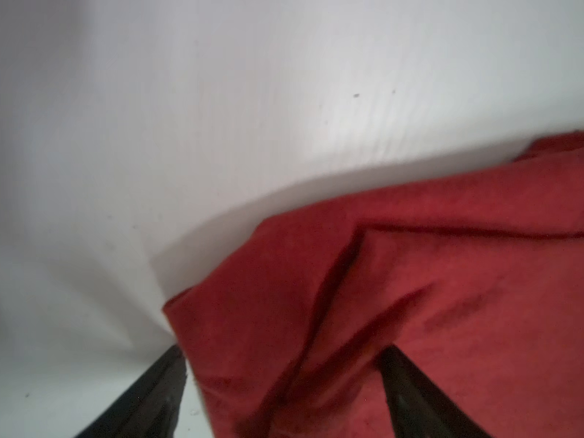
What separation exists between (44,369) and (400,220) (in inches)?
4.54

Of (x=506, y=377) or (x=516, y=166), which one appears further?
(x=506, y=377)

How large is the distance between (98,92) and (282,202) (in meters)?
0.048

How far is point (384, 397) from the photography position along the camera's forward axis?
3.04 inches

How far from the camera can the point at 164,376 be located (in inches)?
2.69

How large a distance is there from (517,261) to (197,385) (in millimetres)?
114

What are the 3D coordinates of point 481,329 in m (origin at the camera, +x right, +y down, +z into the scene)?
(0.069, 0.037, 0.093)

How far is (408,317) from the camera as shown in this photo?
8.1 cm

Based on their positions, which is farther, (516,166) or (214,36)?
(516,166)

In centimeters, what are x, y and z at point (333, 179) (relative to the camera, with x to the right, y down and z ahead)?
(1.2, -1.0, 7.0)

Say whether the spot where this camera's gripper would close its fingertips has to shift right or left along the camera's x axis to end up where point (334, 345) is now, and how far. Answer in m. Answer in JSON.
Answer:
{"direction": "right", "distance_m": 0.017}

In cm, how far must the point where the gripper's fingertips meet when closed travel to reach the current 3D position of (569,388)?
13.4

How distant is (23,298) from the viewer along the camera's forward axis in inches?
2.44

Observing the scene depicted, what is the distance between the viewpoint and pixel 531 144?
0.268 ft

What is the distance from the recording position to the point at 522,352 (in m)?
0.103

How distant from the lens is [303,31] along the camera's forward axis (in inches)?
2.17

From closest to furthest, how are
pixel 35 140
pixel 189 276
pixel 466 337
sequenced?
1. pixel 35 140
2. pixel 189 276
3. pixel 466 337

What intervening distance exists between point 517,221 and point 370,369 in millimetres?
66

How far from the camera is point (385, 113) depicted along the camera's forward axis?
0.066 metres

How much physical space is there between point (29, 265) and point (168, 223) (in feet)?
0.118

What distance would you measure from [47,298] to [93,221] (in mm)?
25

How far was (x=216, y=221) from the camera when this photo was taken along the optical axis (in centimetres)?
6.7

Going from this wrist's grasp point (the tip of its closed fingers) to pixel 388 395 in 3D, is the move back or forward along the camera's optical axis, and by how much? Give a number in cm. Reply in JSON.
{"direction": "back", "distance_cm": 2.1}

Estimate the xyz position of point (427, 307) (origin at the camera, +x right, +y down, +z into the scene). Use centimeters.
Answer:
(4.4, 2.7, 8.2)

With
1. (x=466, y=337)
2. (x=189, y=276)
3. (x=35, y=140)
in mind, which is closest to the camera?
(x=35, y=140)

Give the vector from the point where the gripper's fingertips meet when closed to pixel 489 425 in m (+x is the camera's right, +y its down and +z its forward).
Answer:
(0.094, 0.039, 0.022)
